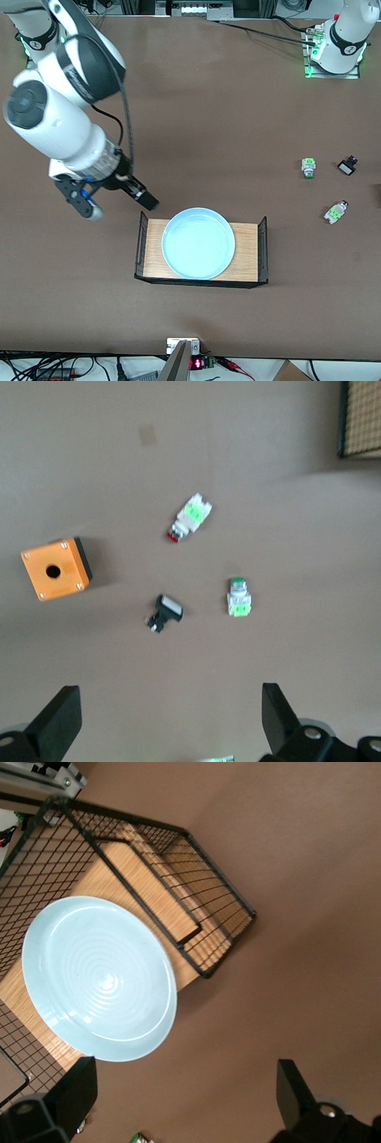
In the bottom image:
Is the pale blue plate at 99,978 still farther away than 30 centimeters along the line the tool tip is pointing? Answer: No.
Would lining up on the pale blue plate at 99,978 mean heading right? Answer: No.
